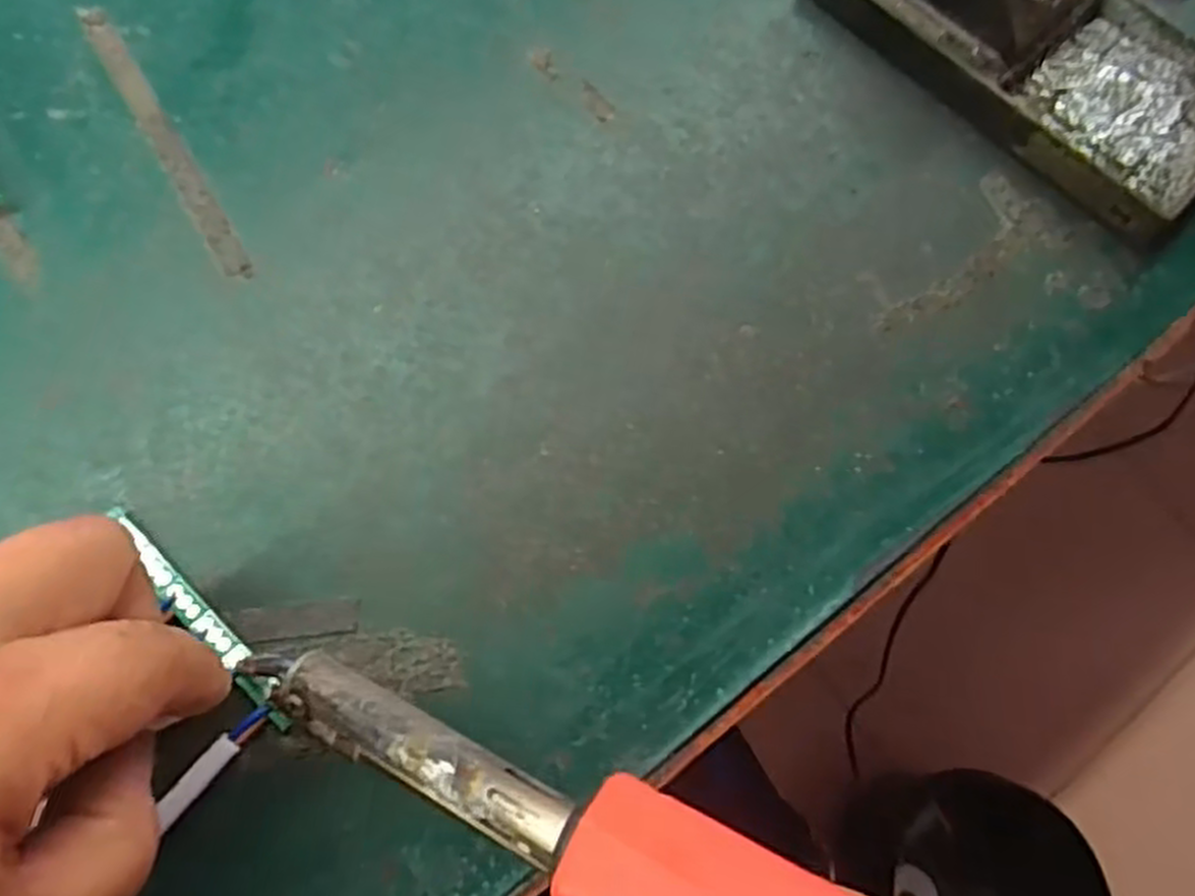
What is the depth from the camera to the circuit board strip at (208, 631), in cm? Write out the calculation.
Edges: (109, 511), (274, 690)
Actual span parallel to the image plane ≈ 6.8 cm
Span in pixels = √((274 − 109)² + (690 − 511)²) = 243 px
Focal length ≈ 800 px
Distance from the camera = focal length × actual span / span in pixels = 800 × 6.8 / 243 = 22.4 cm
